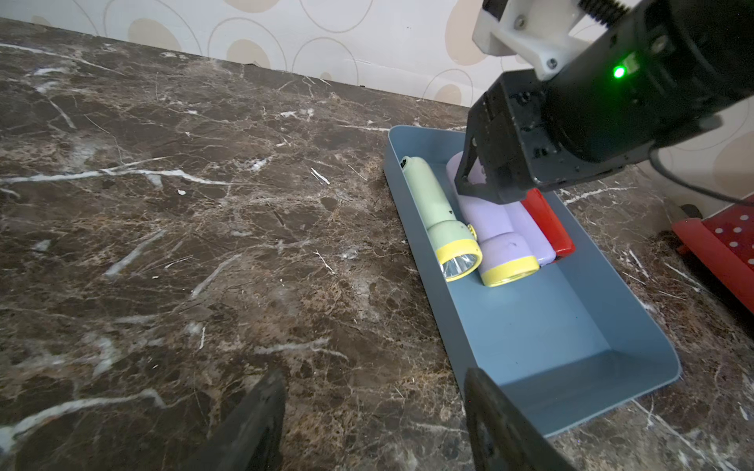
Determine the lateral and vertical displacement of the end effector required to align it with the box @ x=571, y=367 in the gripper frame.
The alignment correction needed for the box @ x=571, y=367 in the gripper's frame is 0.167 meters to the right and 0.106 meters down.

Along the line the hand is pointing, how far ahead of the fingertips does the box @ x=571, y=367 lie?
Counting only the direction the gripper points, the box @ x=571, y=367 is ahead of the jaw tips by 0.089 meters.

